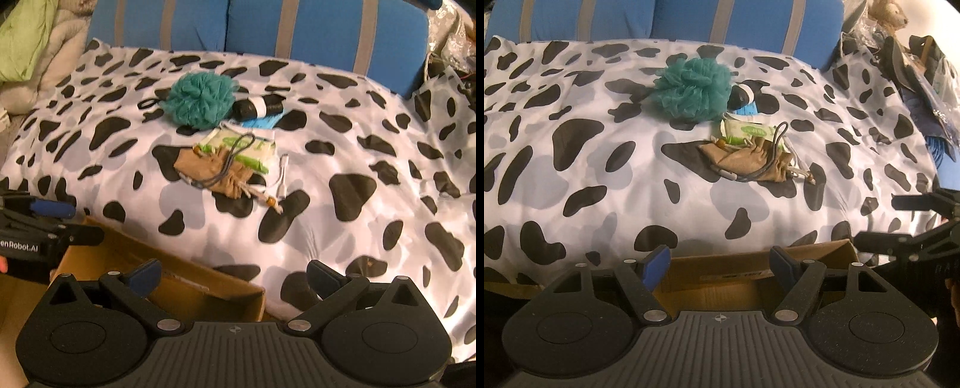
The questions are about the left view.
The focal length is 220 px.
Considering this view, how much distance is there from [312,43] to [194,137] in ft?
1.429

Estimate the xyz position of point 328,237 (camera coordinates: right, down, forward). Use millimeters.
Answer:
(113, 37, 256)

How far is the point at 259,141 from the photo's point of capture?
0.331 m

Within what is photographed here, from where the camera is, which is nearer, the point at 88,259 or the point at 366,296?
the point at 366,296

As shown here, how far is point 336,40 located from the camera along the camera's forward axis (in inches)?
16.59

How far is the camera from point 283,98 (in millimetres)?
363

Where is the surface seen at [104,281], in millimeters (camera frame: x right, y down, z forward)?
(-54, 31, 77)

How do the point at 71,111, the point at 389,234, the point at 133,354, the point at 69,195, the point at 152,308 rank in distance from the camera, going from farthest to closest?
the point at 71,111, the point at 69,195, the point at 389,234, the point at 152,308, the point at 133,354

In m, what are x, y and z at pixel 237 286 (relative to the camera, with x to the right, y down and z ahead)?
(0.003, 0.083, 0.227)

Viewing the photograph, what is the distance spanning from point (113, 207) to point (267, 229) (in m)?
0.232

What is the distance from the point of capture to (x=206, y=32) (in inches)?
20.84

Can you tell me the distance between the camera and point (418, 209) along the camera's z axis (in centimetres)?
25.6

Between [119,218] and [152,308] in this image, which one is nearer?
[152,308]

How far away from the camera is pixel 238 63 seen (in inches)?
21.22

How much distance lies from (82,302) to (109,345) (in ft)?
0.085

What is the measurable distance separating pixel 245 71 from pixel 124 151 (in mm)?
389

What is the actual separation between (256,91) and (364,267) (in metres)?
0.439

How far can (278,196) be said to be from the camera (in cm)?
29.3

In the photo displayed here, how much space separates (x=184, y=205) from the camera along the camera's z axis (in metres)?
0.297

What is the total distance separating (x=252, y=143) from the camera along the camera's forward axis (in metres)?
0.323

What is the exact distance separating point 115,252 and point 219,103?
294 mm

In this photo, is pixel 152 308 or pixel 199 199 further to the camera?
pixel 199 199

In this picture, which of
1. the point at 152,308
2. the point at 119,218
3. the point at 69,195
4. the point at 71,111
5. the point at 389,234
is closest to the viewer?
the point at 152,308
